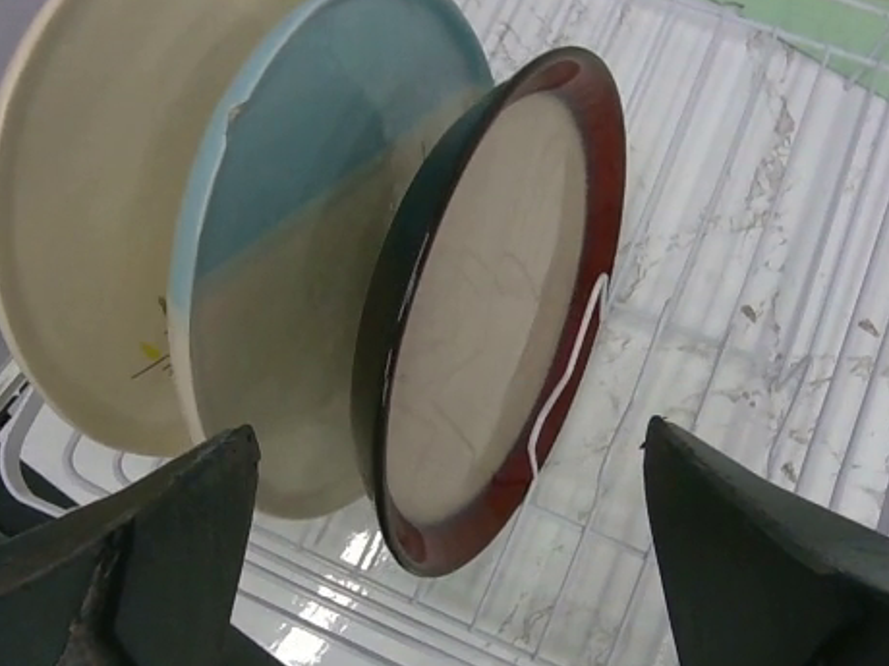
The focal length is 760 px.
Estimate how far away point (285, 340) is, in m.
0.26
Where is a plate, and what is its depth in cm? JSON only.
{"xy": [497, 251], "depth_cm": 29.8}
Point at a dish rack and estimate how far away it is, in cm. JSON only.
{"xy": [777, 300], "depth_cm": 40.3}
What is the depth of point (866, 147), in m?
0.43
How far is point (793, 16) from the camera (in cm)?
44.8
